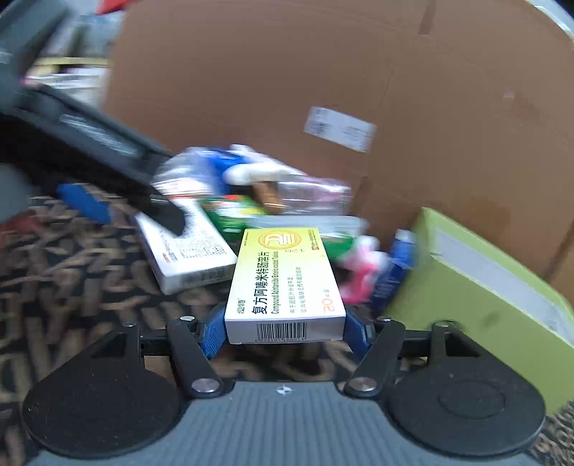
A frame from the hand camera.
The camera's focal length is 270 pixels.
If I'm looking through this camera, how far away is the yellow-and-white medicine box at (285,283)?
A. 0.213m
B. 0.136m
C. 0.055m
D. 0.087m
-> B. 0.136m
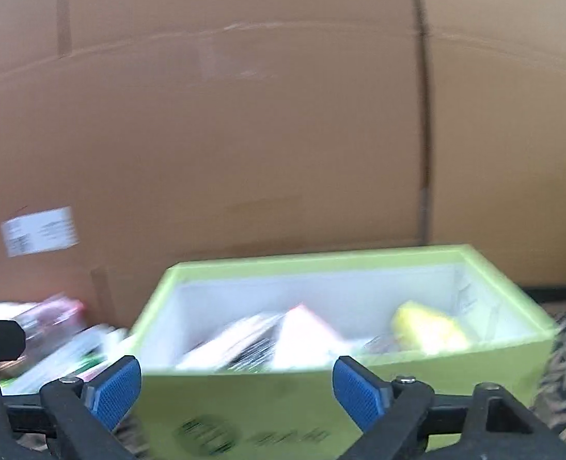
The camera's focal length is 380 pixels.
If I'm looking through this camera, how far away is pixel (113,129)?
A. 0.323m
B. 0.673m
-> A. 0.323m
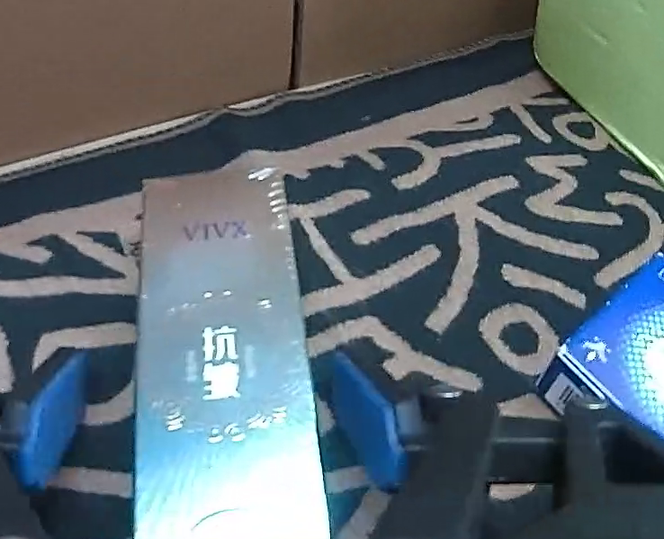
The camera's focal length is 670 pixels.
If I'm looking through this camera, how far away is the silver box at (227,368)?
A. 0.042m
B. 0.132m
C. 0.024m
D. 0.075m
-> B. 0.132m
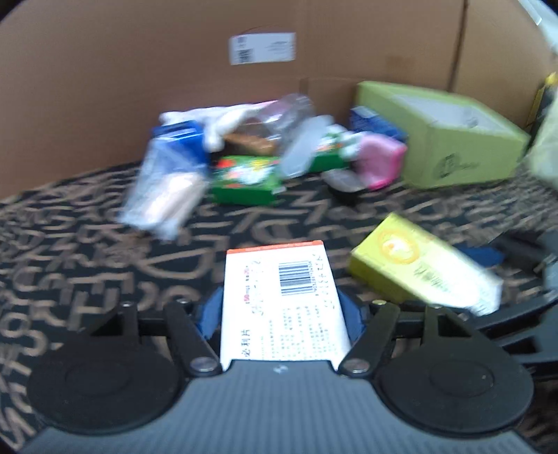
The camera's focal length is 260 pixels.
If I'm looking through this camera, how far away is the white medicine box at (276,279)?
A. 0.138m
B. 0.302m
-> A. 0.138m
